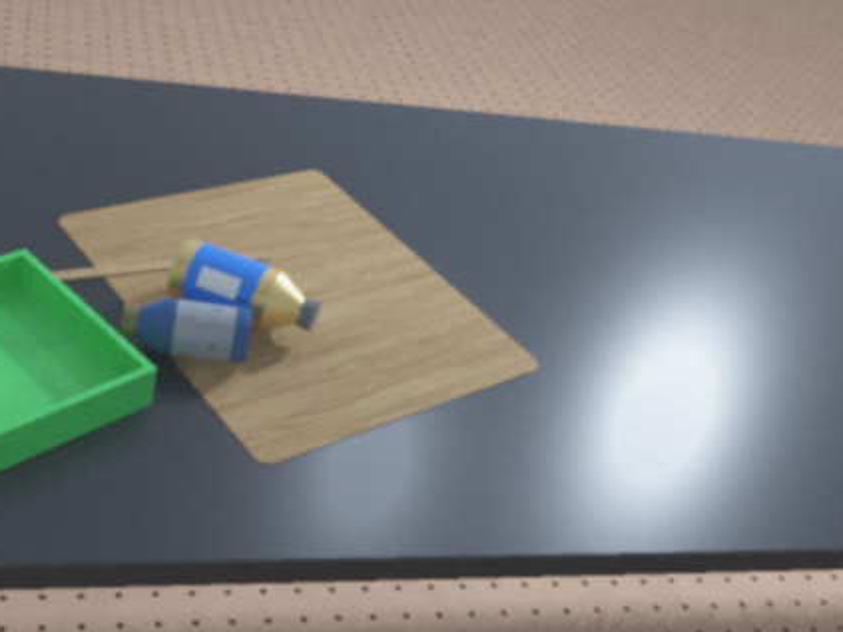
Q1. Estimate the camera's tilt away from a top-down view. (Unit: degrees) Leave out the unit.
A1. 56

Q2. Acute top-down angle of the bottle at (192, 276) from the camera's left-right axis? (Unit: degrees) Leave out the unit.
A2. 15

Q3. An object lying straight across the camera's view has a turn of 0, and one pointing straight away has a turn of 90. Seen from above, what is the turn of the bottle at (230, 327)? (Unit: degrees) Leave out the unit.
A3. 6

